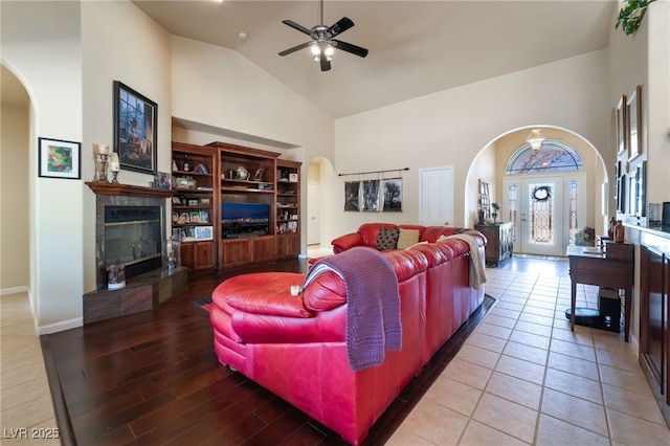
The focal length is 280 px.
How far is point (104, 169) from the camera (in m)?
3.203
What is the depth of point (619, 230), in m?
2.590
